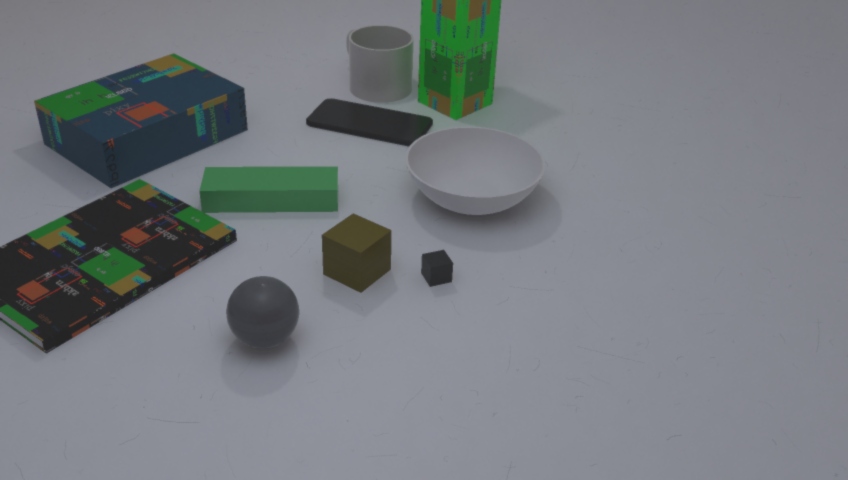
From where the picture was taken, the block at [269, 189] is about 1.02 m away.
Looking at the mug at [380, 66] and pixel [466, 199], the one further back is the mug at [380, 66].
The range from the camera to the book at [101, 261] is 0.93 m.
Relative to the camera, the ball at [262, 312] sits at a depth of 0.81 m.
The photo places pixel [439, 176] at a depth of 1.10 m.
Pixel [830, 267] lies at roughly 0.99 m from the camera.
